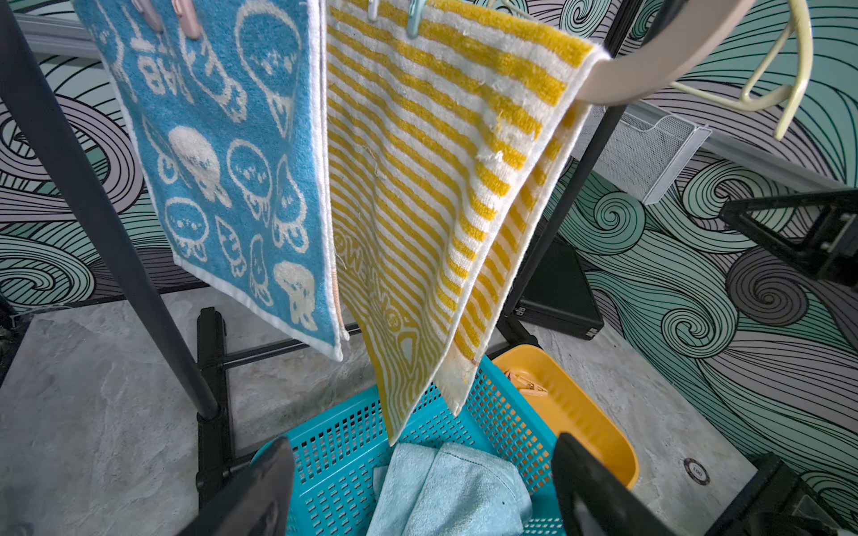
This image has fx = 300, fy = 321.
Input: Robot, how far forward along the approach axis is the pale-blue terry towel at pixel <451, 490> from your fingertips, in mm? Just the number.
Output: 172
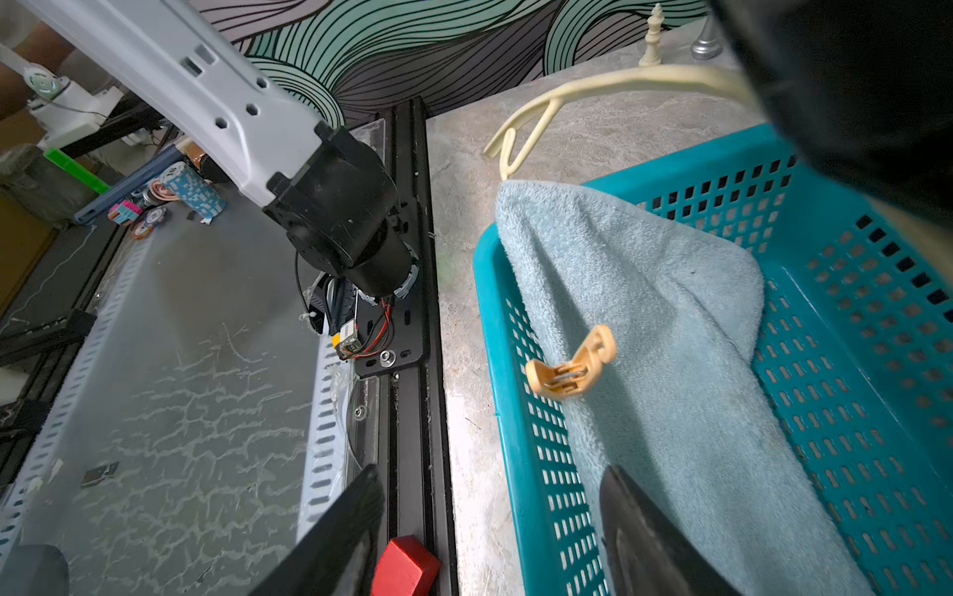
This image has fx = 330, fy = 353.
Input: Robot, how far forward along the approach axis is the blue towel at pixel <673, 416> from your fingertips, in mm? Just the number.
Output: 101
